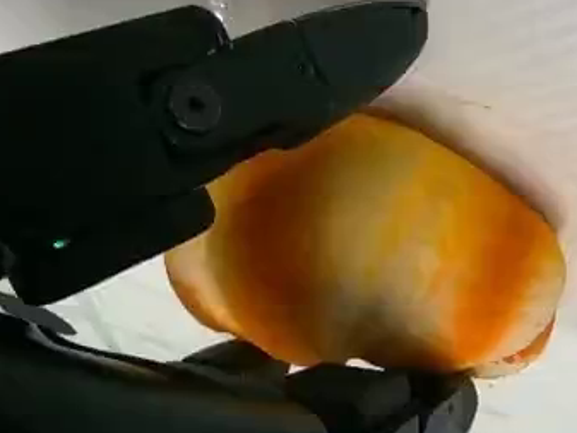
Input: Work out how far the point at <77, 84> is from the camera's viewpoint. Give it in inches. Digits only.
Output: 3.0
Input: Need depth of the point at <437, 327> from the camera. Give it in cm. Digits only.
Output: 13.6
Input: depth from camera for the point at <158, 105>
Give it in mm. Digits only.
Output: 82
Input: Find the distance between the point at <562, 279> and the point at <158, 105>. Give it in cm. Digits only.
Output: 10.7
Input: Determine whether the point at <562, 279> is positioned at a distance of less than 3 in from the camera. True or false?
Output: False
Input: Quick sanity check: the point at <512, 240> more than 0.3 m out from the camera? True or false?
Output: False
